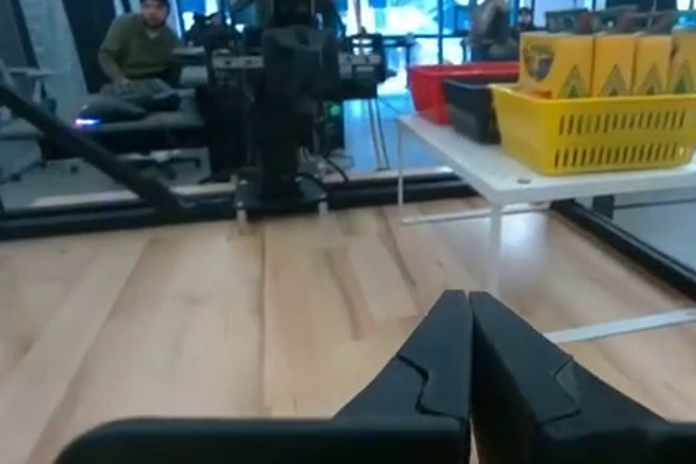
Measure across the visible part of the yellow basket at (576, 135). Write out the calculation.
True size ≈ 5.4 cm
Edge pixels: (602, 170), (605, 98)
Size in pixels = √((605 − 602)² + (170 − 98)²) = 72 px
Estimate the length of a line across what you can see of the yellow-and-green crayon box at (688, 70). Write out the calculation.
True size ≈ 4.5 cm
Edge pixels: (687, 92), (692, 31)
Size in pixels = √((692 − 687)² + (92 − 31)²) = 61 px
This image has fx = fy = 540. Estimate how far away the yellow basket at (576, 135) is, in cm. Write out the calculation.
Depth = focal length × true size / size in pixels = 540 × 5.4 / 72 = 40.5 cm
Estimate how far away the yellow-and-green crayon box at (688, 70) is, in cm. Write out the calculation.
Depth = focal length × true size / size in pixels = 540 × 4.5 / 61 = 39.8 cm
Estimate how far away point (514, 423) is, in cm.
6.7
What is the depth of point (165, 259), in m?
0.593
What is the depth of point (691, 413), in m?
0.355
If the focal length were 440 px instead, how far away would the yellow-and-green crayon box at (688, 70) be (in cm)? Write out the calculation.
Depth = focal length × true size / size in pixels = 440 × 4.5 / 61 = 32.5 cm
